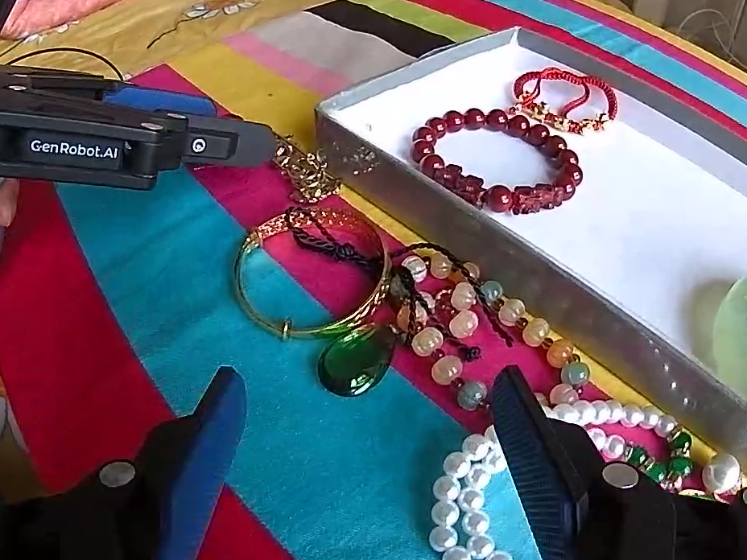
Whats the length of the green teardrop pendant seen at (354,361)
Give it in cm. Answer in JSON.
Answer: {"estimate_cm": 3.0}
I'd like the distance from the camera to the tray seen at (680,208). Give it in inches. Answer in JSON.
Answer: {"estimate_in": 8.4}
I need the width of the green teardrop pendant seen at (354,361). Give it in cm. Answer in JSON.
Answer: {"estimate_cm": 2.0}
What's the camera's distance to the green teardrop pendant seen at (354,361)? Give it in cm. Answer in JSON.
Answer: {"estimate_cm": 15.7}
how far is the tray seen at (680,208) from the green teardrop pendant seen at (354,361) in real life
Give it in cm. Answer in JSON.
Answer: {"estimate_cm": 18.0}
